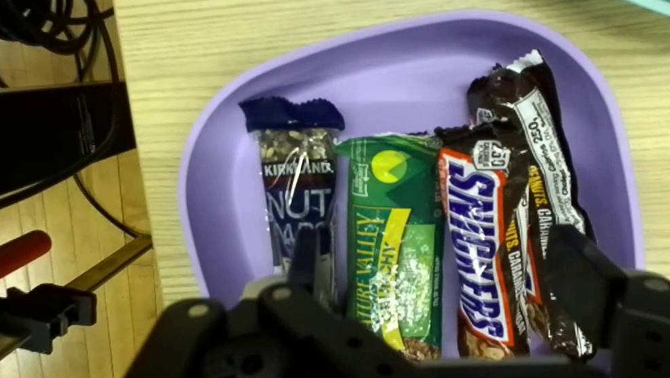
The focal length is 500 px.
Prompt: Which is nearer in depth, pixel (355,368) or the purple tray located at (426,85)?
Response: Pixel (355,368)

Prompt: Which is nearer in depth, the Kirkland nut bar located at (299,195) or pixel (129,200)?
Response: The Kirkland nut bar located at (299,195)

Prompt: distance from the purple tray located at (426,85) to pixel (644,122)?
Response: 9.4 cm

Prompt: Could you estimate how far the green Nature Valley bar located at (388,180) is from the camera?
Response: 20.4 cm

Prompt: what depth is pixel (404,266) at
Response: 21.0 cm

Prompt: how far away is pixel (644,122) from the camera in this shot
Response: 21.3 cm

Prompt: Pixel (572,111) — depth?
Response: 20.4 cm

